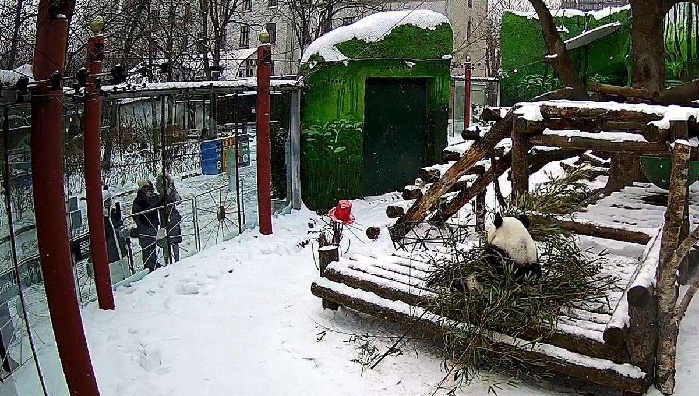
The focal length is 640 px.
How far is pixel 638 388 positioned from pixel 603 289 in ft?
3.36

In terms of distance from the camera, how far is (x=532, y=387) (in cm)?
448

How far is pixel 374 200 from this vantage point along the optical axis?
436 inches

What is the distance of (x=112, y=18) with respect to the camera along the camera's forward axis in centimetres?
1096

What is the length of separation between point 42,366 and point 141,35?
10.1 m

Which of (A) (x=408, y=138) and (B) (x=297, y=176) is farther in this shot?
(A) (x=408, y=138)

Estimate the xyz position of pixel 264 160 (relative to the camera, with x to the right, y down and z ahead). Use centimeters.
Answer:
(-111, -49, 841)

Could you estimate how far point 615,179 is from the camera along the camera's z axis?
8406 mm

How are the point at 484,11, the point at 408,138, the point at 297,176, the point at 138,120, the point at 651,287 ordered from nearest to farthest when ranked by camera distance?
the point at 651,287 → the point at 138,120 → the point at 297,176 → the point at 408,138 → the point at 484,11

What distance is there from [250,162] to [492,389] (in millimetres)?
5277

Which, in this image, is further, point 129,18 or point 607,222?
point 129,18

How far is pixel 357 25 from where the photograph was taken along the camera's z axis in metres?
10.3

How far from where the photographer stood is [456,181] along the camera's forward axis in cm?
775

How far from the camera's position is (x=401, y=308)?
5047 millimetres

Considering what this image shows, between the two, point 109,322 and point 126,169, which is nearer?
point 109,322

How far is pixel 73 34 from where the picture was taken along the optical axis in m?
8.82

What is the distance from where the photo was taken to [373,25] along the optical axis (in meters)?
10.4

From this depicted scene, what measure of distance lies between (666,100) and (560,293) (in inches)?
178

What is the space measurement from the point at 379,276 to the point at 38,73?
3.17 metres

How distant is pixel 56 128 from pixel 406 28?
8.13 metres

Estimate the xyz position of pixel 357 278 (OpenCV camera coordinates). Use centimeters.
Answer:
(7, 68, 548)

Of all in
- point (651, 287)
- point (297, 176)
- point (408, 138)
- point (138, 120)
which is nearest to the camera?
point (651, 287)

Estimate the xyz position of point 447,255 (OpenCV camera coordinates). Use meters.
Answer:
(0.92, 0.54, 6.04)
